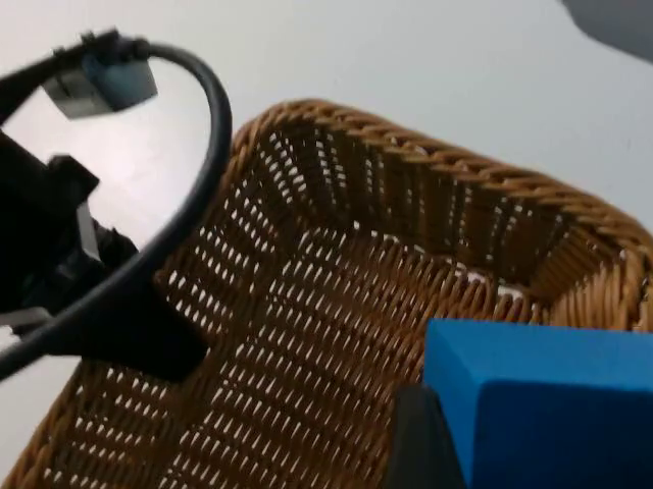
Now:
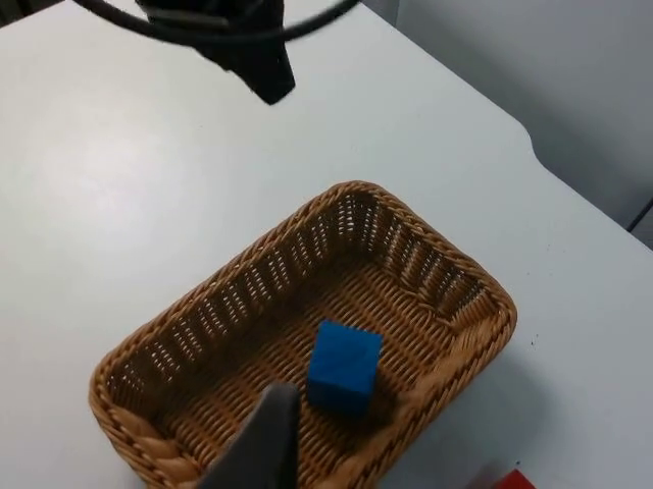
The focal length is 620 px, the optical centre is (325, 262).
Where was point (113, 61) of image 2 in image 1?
[26, 38]
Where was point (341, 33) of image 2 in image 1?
out of view
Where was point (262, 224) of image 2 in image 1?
hidden
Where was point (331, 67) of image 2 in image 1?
out of view
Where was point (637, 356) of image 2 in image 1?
out of view
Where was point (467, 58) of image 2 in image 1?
out of view
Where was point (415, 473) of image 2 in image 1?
out of view
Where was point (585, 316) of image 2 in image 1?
out of view
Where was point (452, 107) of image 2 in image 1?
out of view
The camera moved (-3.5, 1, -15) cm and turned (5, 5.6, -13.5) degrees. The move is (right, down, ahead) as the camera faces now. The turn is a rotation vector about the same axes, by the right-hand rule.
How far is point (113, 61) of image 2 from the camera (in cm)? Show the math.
In image 1: (26, 38)
Lens distortion: small
With the camera's turn undone = (26, 38) rotated by (-5, -5.6, 13.5) degrees = (16, 17)
Shift in x = 16 − 113 = -97 px
Pixels from centre = 16 − 325 = -309 px
Depth = (focal length × move right − pixels from centre × move ahead) ÷ shift = (620 × (-3.5) − (-309) × (-15)) ÷ (-97) = (-2170 − 4635) ÷ (-97) = -6805 ÷ (-97) = 70.2 cm
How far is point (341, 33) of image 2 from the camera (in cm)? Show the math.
In image 1: out of view, so can't triangulate
Depth ≈ 75.2 cm
